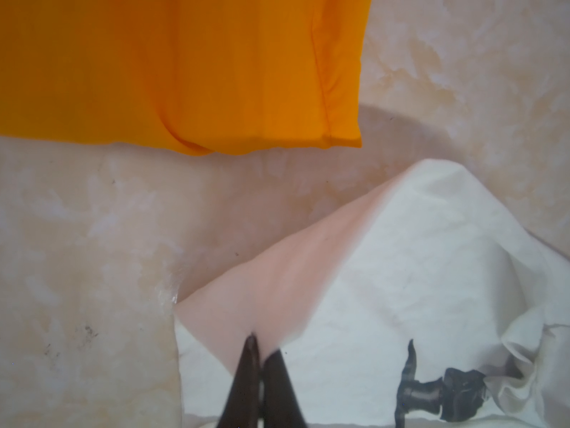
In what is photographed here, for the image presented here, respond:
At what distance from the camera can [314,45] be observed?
0.12 metres

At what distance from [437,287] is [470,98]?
0.14 meters

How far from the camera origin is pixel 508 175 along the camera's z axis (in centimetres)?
20.1

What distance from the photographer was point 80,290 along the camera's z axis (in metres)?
0.15

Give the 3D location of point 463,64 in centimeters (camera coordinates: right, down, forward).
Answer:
(11.7, -9.3, 17.1)

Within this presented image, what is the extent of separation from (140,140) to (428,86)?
7.15 inches

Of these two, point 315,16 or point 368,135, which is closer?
point 315,16

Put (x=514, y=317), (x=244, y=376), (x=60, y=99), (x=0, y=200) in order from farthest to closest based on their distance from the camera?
(x=514, y=317), (x=0, y=200), (x=60, y=99), (x=244, y=376)

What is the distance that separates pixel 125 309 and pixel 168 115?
0.14 meters

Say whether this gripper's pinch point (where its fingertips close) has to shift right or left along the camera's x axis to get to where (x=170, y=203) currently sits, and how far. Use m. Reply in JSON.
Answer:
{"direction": "left", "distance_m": 0.066}

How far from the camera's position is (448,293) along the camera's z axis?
0.22 m

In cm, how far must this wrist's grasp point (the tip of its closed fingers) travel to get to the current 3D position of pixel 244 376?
2.3

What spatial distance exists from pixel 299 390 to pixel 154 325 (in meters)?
0.14

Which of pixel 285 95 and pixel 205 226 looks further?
pixel 205 226

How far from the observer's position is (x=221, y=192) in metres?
0.16

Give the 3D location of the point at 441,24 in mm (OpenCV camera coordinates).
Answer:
(98, -112, 161)

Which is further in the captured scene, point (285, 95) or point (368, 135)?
point (368, 135)

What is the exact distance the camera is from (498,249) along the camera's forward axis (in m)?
0.21

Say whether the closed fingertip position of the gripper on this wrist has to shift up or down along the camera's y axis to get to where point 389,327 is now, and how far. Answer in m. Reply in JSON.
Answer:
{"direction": "down", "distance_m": 0.040}

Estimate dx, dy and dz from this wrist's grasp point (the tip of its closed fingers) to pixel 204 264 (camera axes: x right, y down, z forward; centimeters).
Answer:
(-4.8, -1.6, 7.4)

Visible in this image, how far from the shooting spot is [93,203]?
0.14 meters

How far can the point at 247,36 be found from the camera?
102 millimetres

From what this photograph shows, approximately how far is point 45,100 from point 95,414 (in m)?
0.22

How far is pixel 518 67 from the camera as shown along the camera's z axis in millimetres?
180

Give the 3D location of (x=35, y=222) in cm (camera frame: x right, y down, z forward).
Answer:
(-15.9, 0.5, 13.7)

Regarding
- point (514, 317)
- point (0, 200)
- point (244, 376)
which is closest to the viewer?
point (244, 376)

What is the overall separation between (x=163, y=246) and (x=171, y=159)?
0.184 ft
